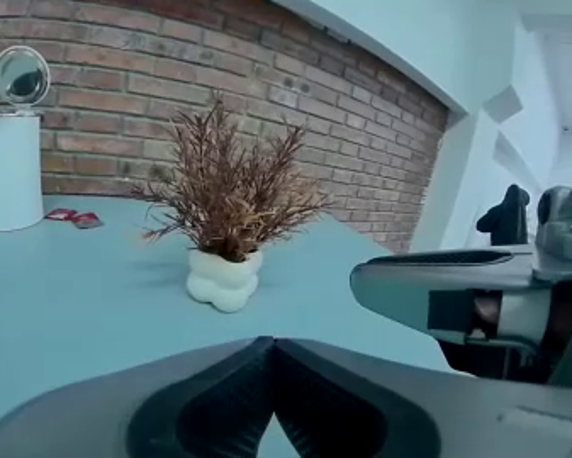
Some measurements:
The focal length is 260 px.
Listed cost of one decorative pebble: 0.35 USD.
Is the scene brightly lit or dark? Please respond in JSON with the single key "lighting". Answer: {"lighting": "brightly lit"}
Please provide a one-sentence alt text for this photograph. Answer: A dried-looking plant in a pale pot stands on a light blue surface before a brick wall, with robotic gripper parts in the foreground.
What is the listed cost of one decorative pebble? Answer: The listed cost of one decorative pebble is 0.35 USD.
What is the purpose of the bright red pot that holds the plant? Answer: The pot is white, not red.
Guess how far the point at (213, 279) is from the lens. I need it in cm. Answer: 31.8 cm
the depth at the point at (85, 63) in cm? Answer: 45.9 cm
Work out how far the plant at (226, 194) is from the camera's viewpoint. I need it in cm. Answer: 25.4 cm
